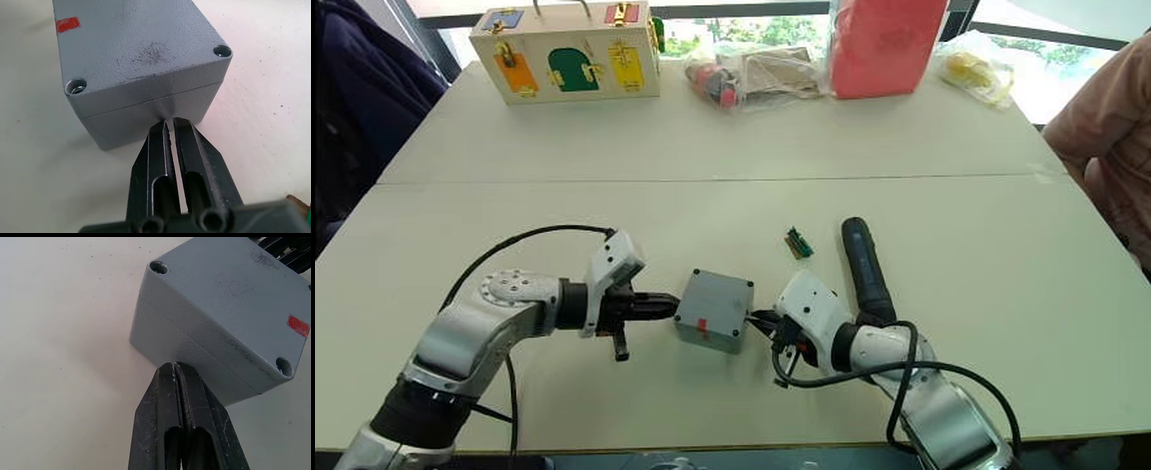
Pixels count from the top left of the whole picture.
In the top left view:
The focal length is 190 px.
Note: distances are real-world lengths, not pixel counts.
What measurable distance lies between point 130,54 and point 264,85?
111mm

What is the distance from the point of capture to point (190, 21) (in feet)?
0.281

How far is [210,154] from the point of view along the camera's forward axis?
7.2 cm

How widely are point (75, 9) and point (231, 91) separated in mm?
107

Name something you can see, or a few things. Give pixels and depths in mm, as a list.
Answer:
- lid [139, 46]: 77 mm

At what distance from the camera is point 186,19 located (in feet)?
0.284

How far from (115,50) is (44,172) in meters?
0.071

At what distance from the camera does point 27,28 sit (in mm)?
145

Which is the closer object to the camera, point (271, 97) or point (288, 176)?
point (288, 176)

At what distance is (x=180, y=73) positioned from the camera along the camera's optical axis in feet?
0.239

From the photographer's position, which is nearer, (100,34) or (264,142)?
(100,34)

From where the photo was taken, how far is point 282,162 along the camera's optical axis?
111 mm

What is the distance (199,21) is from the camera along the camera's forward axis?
86mm

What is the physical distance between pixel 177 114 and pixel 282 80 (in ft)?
0.334

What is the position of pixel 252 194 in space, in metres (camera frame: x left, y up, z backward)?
(-0.051, -0.042, -0.100)

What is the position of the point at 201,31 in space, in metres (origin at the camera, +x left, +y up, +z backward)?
(-0.020, 0.037, -0.082)

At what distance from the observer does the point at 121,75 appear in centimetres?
6.9

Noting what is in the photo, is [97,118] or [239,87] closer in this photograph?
[97,118]
